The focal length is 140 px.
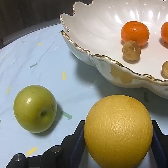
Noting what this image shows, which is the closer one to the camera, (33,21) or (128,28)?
(128,28)

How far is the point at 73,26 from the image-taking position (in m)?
0.184

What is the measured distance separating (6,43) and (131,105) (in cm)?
63.4

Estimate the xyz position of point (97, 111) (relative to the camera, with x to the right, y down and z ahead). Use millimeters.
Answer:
(9, 20, 94)

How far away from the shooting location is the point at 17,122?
0.152 meters

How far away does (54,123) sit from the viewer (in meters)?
0.145

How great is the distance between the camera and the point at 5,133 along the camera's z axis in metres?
0.144

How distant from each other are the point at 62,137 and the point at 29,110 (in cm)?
4.4

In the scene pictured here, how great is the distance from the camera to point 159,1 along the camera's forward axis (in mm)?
235

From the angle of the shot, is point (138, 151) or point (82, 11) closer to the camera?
point (138, 151)

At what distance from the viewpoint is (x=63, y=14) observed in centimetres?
17.7

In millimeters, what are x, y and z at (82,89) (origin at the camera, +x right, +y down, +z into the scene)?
(-3, 7, 171)

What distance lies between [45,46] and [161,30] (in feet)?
0.706

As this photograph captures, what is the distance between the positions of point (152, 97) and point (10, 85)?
0.690 feet

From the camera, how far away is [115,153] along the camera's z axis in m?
0.077

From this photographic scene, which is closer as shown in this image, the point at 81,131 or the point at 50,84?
the point at 81,131

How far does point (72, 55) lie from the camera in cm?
22.1
